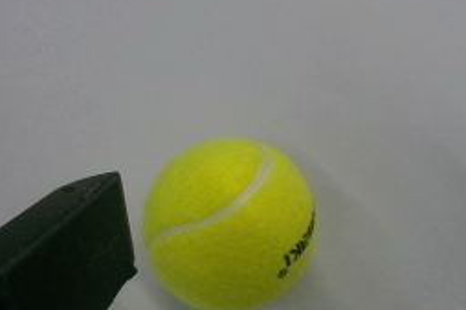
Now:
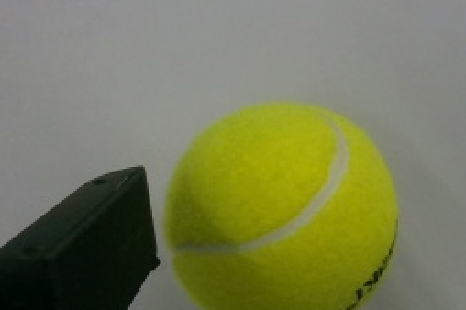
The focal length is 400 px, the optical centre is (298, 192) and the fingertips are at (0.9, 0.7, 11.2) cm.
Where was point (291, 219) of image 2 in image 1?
[231, 202]
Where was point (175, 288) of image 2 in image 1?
[151, 282]
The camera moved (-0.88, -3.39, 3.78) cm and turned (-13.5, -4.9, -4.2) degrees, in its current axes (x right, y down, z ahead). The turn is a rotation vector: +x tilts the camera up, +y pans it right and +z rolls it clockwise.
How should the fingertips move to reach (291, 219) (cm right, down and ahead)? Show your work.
Match in image 1: (231, 202)
Lens distortion: small
Without the rotation = (231, 202) rotated by (13.5, 4.9, 4.2) degrees = (268, 103)
Disparity in y = 103 − 219 = -116 px
Pixels from centre = 103 − 192 = -89 px
Depth = (focal length × move down − pixels from centre × move ahead) / disparity = (400 × (-3.39) − (-89) × 3.78) / (-116) = (-1356 − (-336.42)) / (-116) = -1019.58 / (-116) = 8.8 cm
Right of the camera = (x − centre x) × depth / focal length = (291 − 298) × 8.8 / 400 = -0.2 cm
Down from the camera = (y − centre y) × depth / focal length = (219 − 192) × 8.8 / 400 = 0.6 cm
Offset = (right, down, depth) − fingertips = (-0.2, 0.6, 8.8) − (0.9, 0.7, 11.2) = (-1.1, -0.1, -2.4) cm
Between the fingers? yes
